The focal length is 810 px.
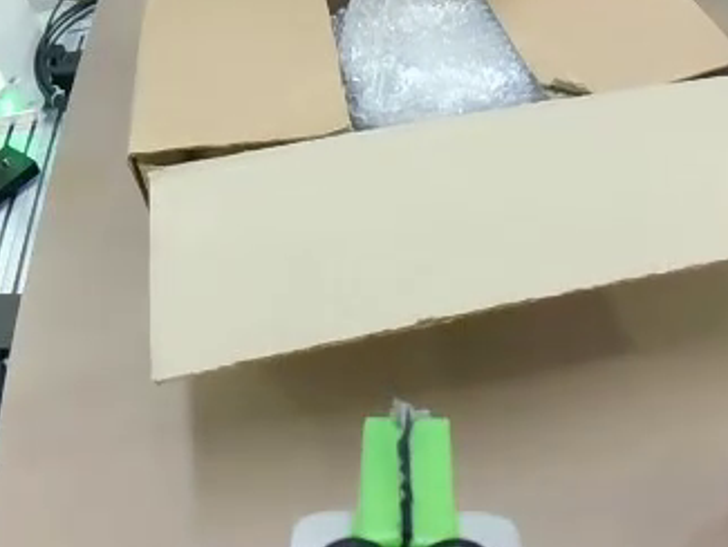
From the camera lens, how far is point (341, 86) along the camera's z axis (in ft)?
1.44

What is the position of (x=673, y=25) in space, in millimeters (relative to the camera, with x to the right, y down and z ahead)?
(193, -153, 456)

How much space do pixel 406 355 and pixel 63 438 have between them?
0.20 metres

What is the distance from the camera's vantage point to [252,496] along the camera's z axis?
0.39 metres

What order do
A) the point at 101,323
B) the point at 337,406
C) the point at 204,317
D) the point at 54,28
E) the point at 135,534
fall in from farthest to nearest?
the point at 54,28 > the point at 101,323 > the point at 337,406 > the point at 135,534 > the point at 204,317

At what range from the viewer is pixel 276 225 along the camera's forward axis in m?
0.37

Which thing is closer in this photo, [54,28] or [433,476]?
[433,476]

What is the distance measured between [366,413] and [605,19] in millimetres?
286

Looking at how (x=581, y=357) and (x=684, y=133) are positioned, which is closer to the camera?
(x=684, y=133)

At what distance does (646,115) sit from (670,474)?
0.612 feet

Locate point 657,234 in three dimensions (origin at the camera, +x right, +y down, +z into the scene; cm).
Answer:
(13.2, -1.7, 34.2)

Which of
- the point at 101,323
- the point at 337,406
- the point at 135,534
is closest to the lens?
the point at 135,534

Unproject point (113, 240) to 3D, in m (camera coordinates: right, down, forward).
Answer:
(-0.167, -0.021, 0.514)

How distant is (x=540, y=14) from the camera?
1.619ft

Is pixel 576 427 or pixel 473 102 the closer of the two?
pixel 576 427

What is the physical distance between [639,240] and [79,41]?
0.79 m

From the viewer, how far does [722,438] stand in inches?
15.22

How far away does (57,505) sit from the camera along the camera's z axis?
1.284 ft

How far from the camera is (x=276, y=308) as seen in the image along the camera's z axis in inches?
13.19

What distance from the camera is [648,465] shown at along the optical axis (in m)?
0.38

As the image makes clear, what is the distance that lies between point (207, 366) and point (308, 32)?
25.0 cm

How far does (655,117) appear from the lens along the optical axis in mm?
398

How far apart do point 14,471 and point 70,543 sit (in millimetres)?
59
